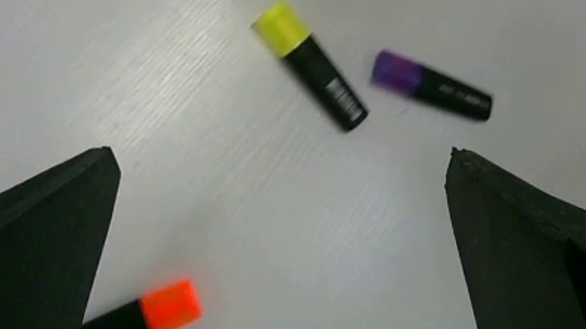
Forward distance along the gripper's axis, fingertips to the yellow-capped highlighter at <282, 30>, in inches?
8
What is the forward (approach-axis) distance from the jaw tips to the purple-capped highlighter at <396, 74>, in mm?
204
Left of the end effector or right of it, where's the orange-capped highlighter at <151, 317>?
left
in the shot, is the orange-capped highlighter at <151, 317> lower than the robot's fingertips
yes
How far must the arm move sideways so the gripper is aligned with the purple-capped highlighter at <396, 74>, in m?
0.08 right
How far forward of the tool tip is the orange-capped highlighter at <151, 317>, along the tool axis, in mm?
38
